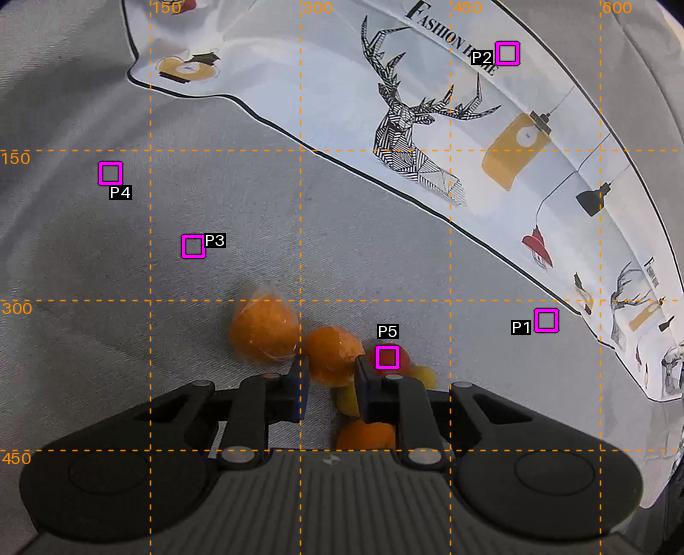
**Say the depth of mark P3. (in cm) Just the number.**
18.3

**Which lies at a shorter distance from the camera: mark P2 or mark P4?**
mark P4

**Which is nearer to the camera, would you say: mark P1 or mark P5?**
mark P5

